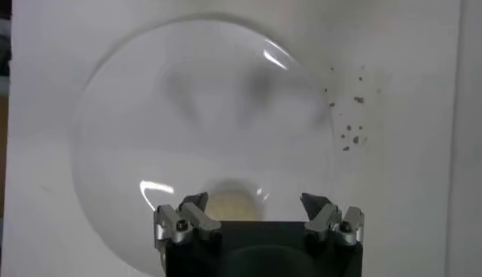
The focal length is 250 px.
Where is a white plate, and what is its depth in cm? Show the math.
Location: (203, 114)
Opposite edges: (74, 183), (319, 90)
Apparent size = sqrt((319 - 74)**2 + (183 - 90)**2) = 262 px
Actual size ~ 31.4 cm
Depth = focal length * actual size / apparent size = 250 * 31.4 / 262 = 30.0 cm
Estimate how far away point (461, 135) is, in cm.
35.7
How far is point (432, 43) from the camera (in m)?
0.348
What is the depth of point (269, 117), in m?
0.323
